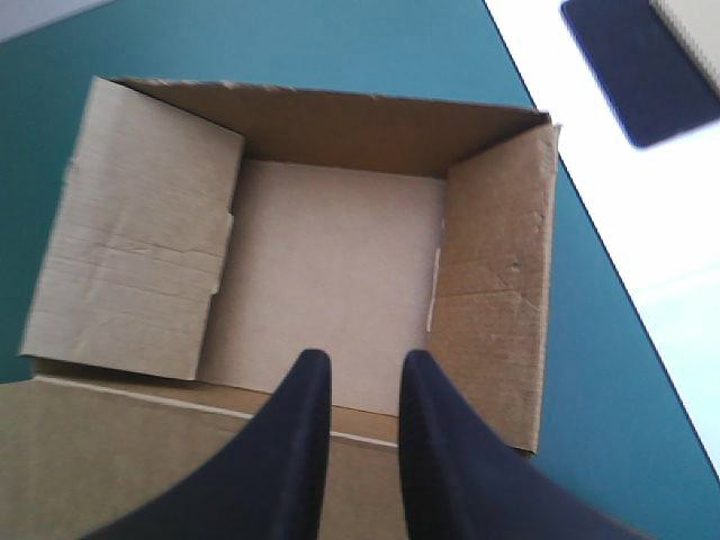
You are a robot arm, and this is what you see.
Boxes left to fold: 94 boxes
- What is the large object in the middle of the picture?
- An open cardboard box
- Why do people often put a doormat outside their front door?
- So that visitors can wipe dirt off their shoes before coming in.
- The box at pixel 339,258 is how far from the camera?
- around 410 millimetres
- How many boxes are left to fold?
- 94 boxes
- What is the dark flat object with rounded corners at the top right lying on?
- A white surface
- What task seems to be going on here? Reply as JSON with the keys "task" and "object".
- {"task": "opening or closing the flaps", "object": "cardboard box"}
